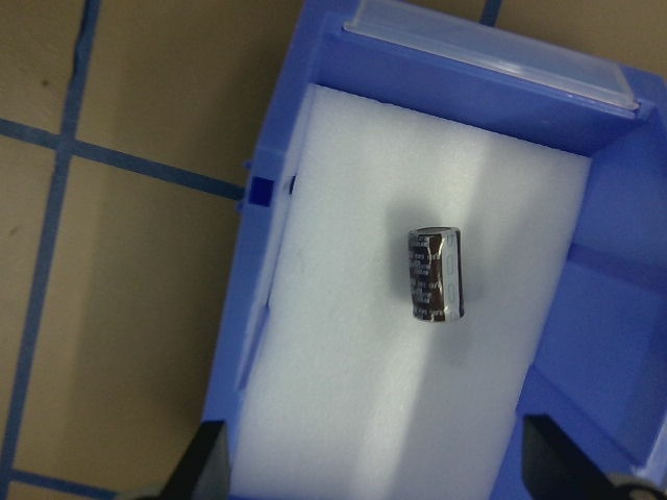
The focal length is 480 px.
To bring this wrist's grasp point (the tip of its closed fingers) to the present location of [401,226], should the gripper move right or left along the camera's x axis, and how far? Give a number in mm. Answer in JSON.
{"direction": "right", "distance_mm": 28}

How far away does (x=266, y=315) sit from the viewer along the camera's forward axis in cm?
30.3

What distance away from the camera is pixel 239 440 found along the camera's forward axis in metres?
0.323

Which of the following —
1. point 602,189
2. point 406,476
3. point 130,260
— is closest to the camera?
point 602,189

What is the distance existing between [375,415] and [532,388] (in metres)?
0.105

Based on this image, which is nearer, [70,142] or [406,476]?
[70,142]

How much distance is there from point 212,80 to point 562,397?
0.285 meters

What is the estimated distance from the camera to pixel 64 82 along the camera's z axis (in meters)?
0.291

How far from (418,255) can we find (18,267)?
10.06 inches

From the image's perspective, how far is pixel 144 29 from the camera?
28.8 cm

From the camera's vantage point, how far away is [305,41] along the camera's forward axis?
23.2cm

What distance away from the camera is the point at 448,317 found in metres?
0.289

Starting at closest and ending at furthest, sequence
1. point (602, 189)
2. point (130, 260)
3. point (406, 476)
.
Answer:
point (602, 189) → point (130, 260) → point (406, 476)

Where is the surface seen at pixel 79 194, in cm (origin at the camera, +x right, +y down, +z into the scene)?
(-16.4, -3.3, 30.3)

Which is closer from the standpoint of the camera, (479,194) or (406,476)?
(479,194)

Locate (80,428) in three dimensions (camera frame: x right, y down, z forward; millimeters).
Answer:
(-179, 126, 331)

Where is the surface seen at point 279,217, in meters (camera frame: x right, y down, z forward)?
(-0.031, -0.016, 0.253)

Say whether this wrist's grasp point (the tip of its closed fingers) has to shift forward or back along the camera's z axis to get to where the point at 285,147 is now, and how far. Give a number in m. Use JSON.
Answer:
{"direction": "forward", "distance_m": 0.060}

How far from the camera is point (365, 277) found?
0.307 meters

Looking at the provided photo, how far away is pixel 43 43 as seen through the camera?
11.29 inches

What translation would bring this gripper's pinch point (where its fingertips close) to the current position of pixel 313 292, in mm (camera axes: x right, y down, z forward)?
(-28, -31, 148)

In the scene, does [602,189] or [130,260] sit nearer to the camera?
[602,189]

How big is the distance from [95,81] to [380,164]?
0.593ft

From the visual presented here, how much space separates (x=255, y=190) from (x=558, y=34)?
0.726 ft

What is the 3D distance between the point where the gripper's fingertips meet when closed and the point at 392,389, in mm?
167

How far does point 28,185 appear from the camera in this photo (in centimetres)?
30.1

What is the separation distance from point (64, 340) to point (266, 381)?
0.138 meters
